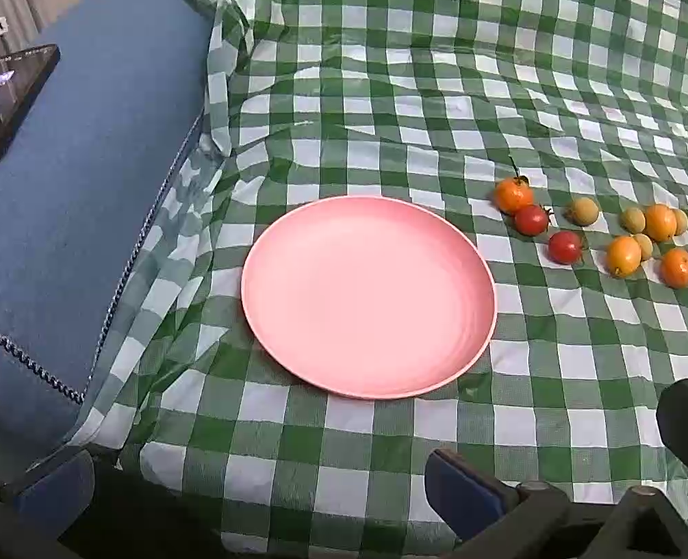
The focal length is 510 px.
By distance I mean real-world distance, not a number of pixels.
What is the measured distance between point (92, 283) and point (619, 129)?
64.3 centimetres

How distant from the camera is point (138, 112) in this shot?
0.382m

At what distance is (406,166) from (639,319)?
0.885 feet

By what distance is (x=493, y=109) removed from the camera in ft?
1.915

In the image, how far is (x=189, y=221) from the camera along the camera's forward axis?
0.427 m

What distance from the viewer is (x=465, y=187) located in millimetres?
504

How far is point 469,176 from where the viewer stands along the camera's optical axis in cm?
51.2

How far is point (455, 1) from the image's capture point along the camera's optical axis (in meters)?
0.604

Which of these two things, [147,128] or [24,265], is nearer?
[24,265]

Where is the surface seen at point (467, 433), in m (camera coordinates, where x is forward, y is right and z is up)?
(0.338, 0.089, -0.105)

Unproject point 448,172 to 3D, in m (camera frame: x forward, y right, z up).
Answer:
(0.509, 0.108, 0.110)

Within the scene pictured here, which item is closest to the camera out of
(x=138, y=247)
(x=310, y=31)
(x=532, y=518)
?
(x=532, y=518)

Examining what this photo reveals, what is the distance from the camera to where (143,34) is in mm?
426

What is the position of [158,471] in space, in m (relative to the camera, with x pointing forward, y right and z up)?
(0.302, -0.120, -0.126)

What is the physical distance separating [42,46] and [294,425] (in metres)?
0.382

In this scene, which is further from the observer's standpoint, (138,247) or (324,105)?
(324,105)

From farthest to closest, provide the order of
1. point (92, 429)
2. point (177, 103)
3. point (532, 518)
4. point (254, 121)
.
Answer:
1. point (254, 121)
2. point (177, 103)
3. point (92, 429)
4. point (532, 518)

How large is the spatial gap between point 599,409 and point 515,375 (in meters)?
0.075

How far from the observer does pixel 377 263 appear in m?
0.425

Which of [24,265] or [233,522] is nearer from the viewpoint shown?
[24,265]

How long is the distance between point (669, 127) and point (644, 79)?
0.094 metres

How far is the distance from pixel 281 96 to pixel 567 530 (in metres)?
0.584

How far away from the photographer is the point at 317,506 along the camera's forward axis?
29.9 centimetres
